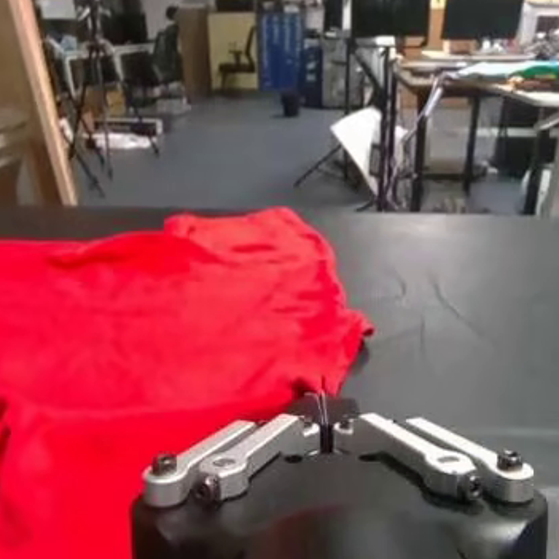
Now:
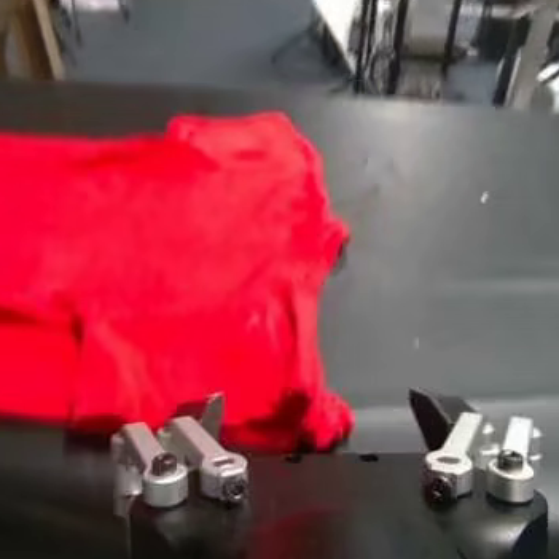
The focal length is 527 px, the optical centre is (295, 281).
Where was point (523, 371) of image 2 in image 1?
out of view
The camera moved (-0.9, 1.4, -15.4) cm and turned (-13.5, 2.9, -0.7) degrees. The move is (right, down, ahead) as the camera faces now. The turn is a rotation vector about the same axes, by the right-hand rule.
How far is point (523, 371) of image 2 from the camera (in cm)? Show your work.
Same point in image 1: out of view, so can't triangulate
Depth by eye ≈ 35.8 cm
